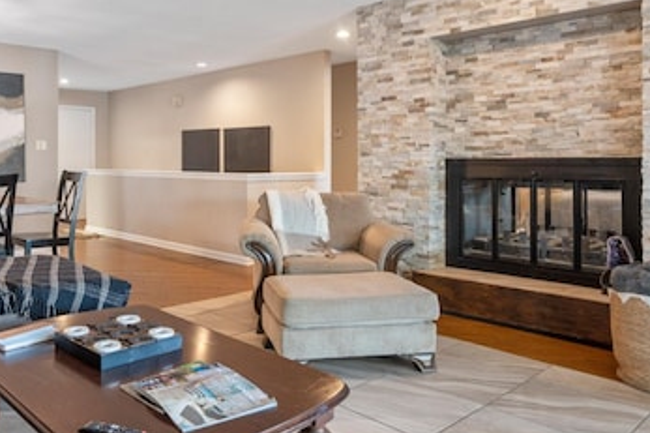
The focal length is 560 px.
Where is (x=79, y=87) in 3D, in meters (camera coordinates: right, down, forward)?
(-3.97, -2.08, 8.43)

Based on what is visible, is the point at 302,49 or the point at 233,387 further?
the point at 302,49

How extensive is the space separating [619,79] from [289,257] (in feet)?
7.84

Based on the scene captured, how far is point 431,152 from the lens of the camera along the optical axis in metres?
4.39

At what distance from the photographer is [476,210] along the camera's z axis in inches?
179

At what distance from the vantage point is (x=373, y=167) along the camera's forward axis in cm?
471

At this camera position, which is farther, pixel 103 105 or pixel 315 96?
pixel 103 105

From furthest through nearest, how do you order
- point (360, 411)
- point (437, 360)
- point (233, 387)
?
point (437, 360)
point (360, 411)
point (233, 387)

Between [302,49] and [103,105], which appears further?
[103,105]

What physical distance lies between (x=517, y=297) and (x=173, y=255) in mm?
3773

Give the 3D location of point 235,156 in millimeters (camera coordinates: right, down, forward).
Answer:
(-1210, -799, 7303)

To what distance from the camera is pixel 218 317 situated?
13.0 feet

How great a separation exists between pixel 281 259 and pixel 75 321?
166 cm

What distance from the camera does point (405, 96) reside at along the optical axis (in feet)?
14.7

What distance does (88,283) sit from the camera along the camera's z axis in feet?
8.58

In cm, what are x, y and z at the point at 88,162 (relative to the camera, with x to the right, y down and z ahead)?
(-405, -92, 907)

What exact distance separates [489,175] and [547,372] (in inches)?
61.6

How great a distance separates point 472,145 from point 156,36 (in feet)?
10.4

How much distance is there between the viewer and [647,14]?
11.4 feet

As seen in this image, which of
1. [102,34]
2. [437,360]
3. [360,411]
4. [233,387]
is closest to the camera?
[233,387]

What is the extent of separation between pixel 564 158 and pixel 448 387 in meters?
1.90

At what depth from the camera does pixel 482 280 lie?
4181mm

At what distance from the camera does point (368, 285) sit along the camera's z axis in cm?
316
